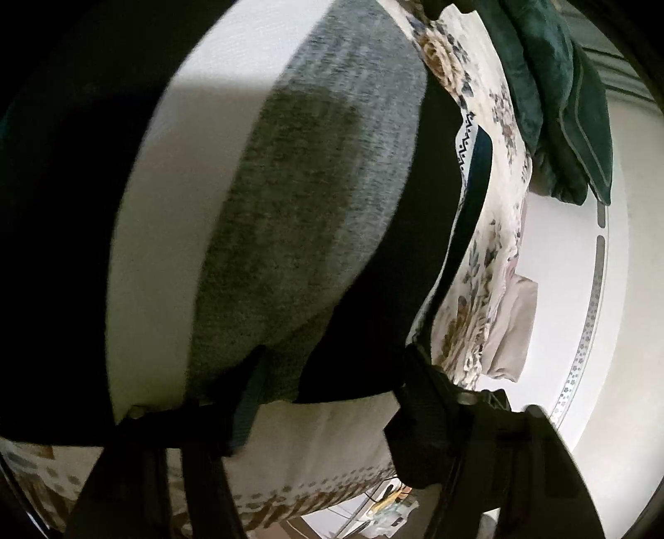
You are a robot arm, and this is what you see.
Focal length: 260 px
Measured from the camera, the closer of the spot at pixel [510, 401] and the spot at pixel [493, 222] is the spot at pixel [493, 222].
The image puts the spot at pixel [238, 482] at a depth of 13 centimetres.
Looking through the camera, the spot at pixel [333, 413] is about 17 centimetres away.
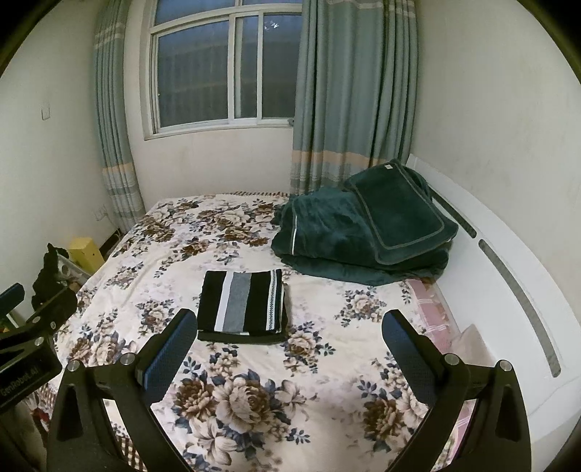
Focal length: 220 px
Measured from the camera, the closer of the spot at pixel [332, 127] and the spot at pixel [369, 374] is the spot at pixel [369, 374].
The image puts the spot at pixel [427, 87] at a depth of 99 centimetres.
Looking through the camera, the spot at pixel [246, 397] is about 55 centimetres away.
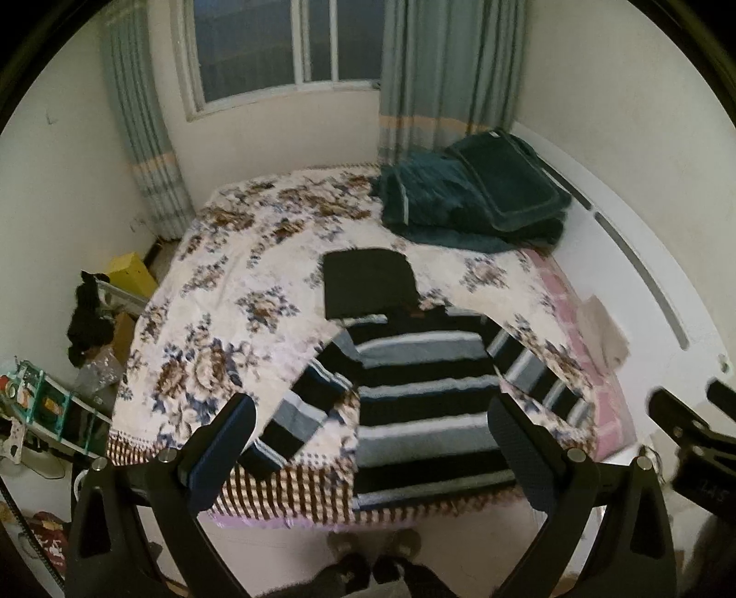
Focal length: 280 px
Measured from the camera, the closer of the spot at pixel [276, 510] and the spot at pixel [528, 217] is the spot at pixel [276, 510].
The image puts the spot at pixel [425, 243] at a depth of 113 centimetres.
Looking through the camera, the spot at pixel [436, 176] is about 113 centimetres away.
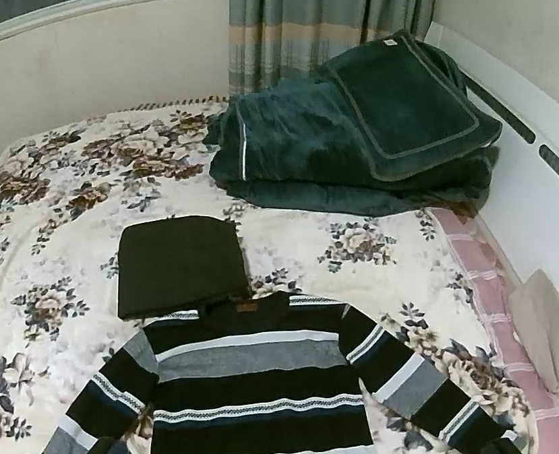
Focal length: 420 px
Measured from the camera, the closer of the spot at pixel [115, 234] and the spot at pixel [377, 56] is the spot at pixel [115, 234].
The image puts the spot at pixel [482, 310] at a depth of 93 centimetres.
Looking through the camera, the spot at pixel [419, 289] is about 98 centimetres away.
